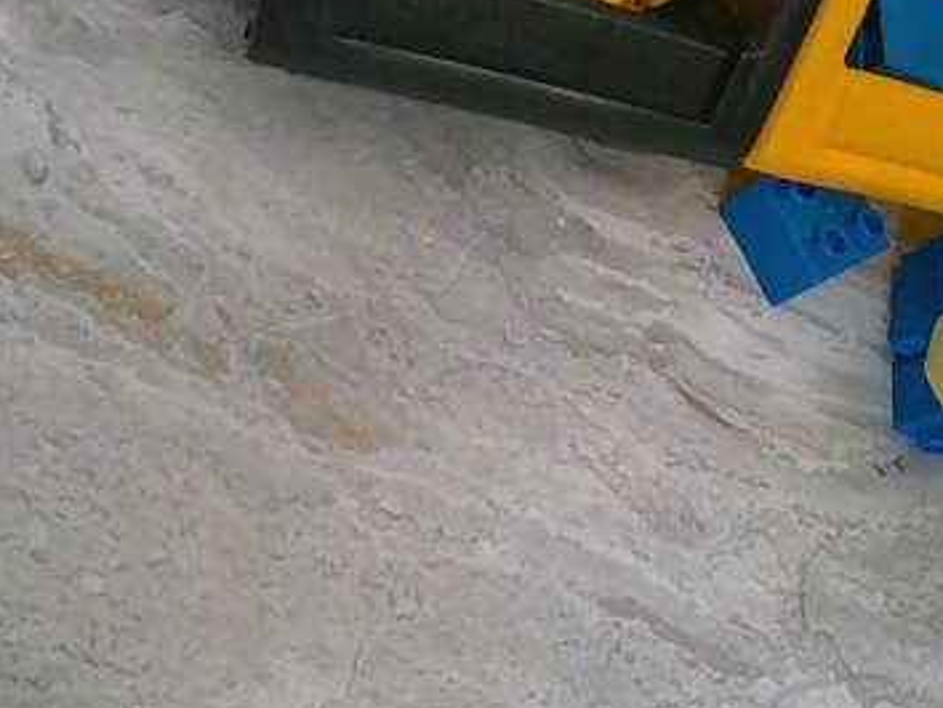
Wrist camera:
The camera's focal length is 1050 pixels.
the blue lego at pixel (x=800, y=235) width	3 cm
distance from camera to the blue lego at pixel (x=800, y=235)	27 cm
